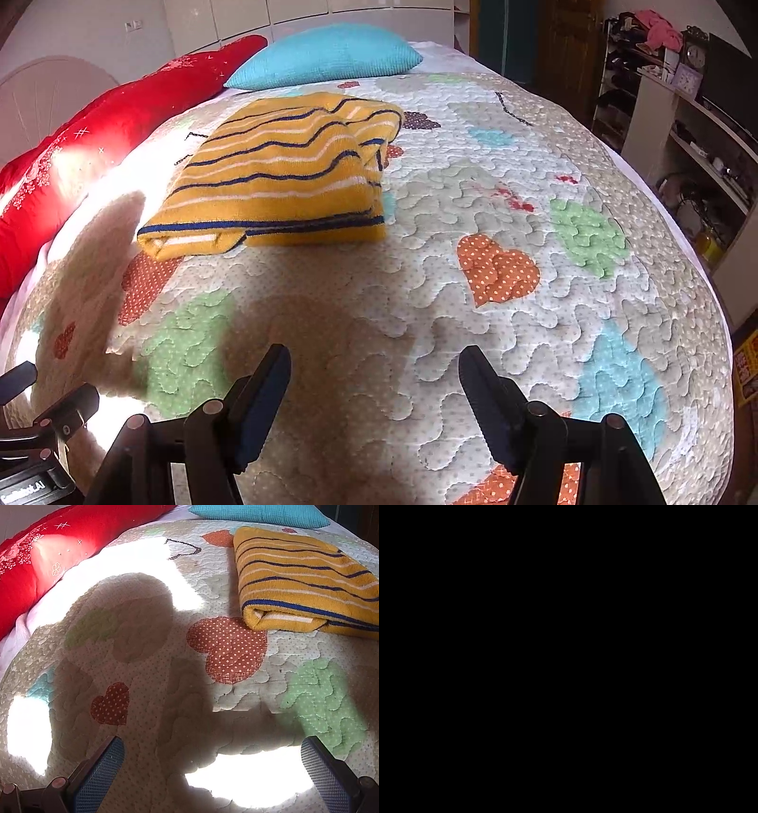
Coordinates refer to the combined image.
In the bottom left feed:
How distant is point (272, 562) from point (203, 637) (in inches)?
5.03

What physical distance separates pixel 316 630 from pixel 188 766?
0.200 meters

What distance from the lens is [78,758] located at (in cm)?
14.7

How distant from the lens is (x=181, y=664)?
202 mm

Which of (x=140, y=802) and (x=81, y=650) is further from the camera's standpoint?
(x=81, y=650)

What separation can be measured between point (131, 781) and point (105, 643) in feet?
0.532

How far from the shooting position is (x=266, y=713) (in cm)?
15.4

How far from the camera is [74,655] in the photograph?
23.3 centimetres

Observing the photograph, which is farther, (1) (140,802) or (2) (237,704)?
(2) (237,704)

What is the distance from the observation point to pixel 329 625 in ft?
0.632

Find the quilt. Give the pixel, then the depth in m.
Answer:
[215, 707], 0.166 m

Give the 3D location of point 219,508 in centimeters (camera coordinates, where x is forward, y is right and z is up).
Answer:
(50.5, 7.2, 45.2)

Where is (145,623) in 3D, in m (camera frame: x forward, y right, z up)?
(0.255, -0.055, 0.045)

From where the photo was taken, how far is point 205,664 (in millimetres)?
199

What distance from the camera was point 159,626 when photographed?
247 mm

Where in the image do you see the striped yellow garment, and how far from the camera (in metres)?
(311,583), 0.190 metres

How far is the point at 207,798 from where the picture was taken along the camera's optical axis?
0.397 ft

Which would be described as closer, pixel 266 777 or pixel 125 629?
pixel 266 777

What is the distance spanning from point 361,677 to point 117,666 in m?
0.254
